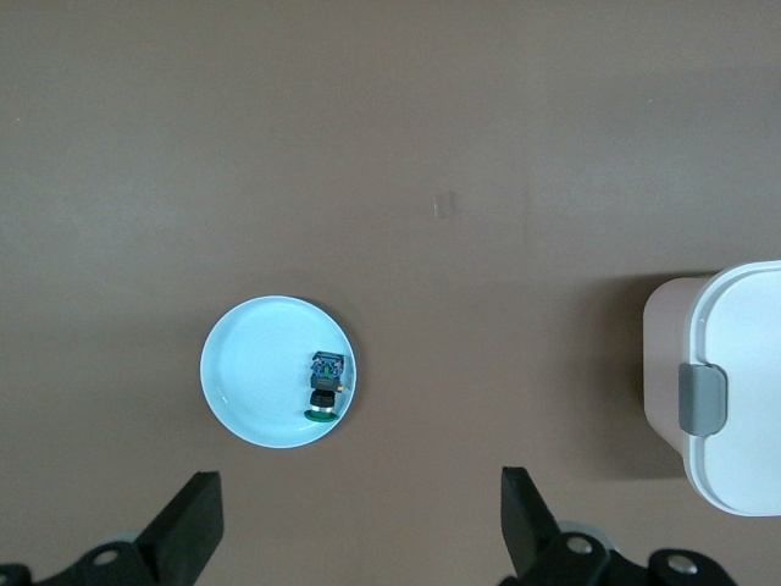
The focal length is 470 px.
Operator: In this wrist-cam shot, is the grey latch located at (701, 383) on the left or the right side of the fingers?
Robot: right
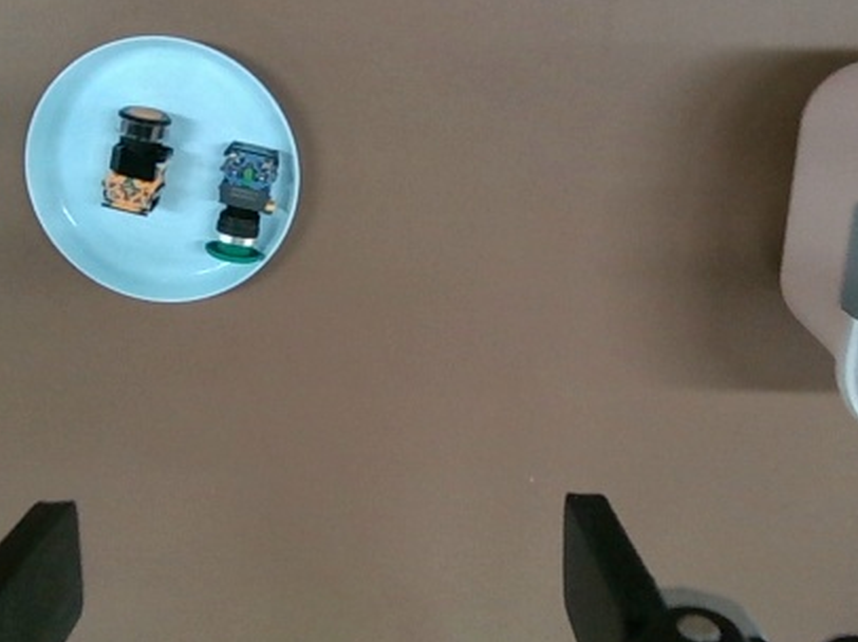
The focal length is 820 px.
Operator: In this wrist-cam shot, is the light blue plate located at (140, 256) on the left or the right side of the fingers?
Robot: left
